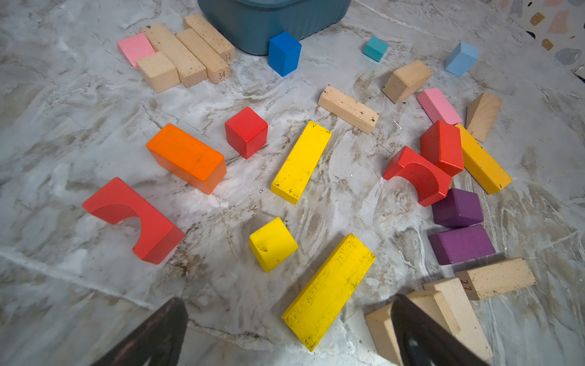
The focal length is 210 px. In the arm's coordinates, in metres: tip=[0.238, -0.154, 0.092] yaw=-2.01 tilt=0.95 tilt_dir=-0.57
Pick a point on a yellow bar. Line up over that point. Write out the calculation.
Yellow bar: at (311, 313)
Going straight down, the gripper lands at: (271, 302)
Offset right in the image ≈ 0.028 m
Offset up in the image ≈ -0.007 m
Image right, in the arm's axes = (cos(yaw), sin(yaw)) = (cos(-2.01), sin(-2.01)) = (-0.425, -0.905)
Image up, in the arm's axes = (-sin(yaw), cos(yaw)) = (0.905, -0.425)
Move = offset right · image right + offset up · image up = 0.028 · (-0.425, -0.905) + (-0.007) · (0.905, -0.425) = (-0.018, -0.022) m
Goal = tip + move = (0.238, -0.154) + (-0.018, -0.022) = (0.220, -0.176) m
Distance to move = √((-0.018)² + (-0.022)²) = 0.028 m
Already lined up (within 0.02 m)? 0.028 ≥ 0.02, so no
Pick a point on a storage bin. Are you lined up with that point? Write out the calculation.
Storage bin: at (248, 20)
Going straight down, the gripper lands at: (271, 302)
Offset right in the image ≈ -0.041 m
Offset up in the image ≈ 0.258 m
Image right, in the arm's axes = (cos(yaw), sin(yaw)) = (cos(-2.01), sin(-2.01)) = (-0.425, -0.905)
Image up, in the arm's axes = (-sin(yaw), cos(yaw)) = (0.905, -0.425)
Move = offset right · image right + offset up · image up = -0.041 · (-0.425, -0.905) + 0.258 · (0.905, -0.425) = (0.251, -0.073) m
Goal = tip + move = (0.238, -0.154) + (0.251, -0.073) = (0.489, -0.227) m
Distance to move = √(0.251² + (-0.073)²) = 0.261 m
Lined up (within 0.02 m)? 0.261 ≥ 0.02, so no
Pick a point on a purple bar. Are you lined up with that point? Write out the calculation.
Purple bar: at (462, 244)
Going straight down, the gripper lands at: (271, 302)
Offset right in the image ≈ 0.182 m
Offset up in the image ≈ 0.047 m
Image right, in the arm's axes = (cos(yaw), sin(yaw)) = (cos(-2.01), sin(-2.01)) = (-0.425, -0.905)
Image up, in the arm's axes = (-sin(yaw), cos(yaw)) = (0.905, -0.425)
Move = offset right · image right + offset up · image up = 0.182 · (-0.425, -0.905) + 0.047 · (0.905, -0.425) = (-0.035, -0.185) m
Goal = tip + move = (0.238, -0.154) + (-0.035, -0.185) = (0.203, -0.339) m
Distance to move = √((-0.035)² + (-0.185)²) = 0.188 m
Lined up (within 0.02 m)? 0.188 ≥ 0.02, so no
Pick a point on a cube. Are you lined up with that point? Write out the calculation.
Cube: at (246, 127)
Going straight down, the gripper lands at: (271, 302)
Offset right in the image ≈ -0.032 m
Offset up in the image ≈ 0.133 m
Image right, in the arm's axes = (cos(yaw), sin(yaw)) = (cos(-2.01), sin(-2.01)) = (-0.425, -0.905)
Image up, in the arm's axes = (-sin(yaw), cos(yaw)) = (0.905, -0.425)
Move = offset right · image right + offset up · image up = -0.032 · (-0.425, -0.905) + 0.133 · (0.905, -0.425) = (0.134, -0.028) m
Goal = tip + move = (0.238, -0.154) + (0.134, -0.028) = (0.372, -0.182) m
Distance to move = √(0.134² + (-0.028)²) = 0.137 m
Lined up (within 0.02 m)? 0.137 ≥ 0.02, so no
